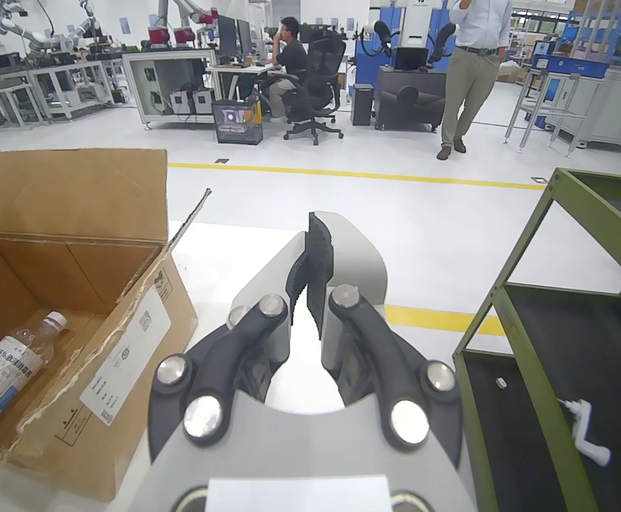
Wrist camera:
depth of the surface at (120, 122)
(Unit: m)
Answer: 3.394 metres
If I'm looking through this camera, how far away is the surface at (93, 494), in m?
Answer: 0.262 metres
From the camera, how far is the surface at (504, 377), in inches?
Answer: 33.7 inches
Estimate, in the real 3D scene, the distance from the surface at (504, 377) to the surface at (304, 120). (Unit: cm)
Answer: 271.9 centimetres
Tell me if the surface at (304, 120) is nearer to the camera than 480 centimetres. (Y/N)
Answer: Y
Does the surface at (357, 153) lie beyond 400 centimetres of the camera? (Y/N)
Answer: N
